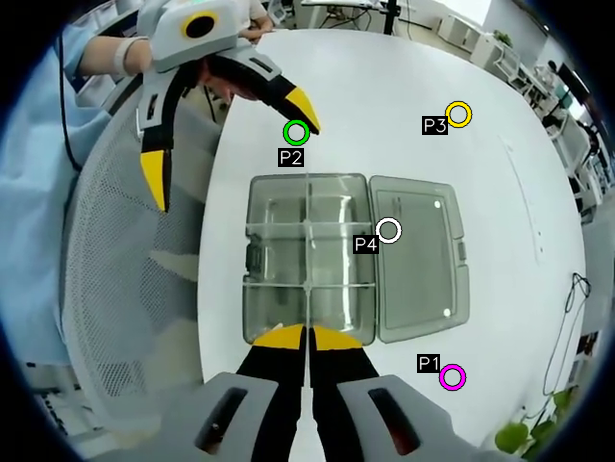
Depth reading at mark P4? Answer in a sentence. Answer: The depth of mark P4 is 191 mm.
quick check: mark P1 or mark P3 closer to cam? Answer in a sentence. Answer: Of mark P1 and mark P3, the one in front from the camera's view is mark P1.
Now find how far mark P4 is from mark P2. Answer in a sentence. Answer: distance from mark P2 to mark P4 is roughly 185 mm
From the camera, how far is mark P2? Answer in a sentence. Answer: Along the camera's viewing axis, mark P2 is 261 mm out.
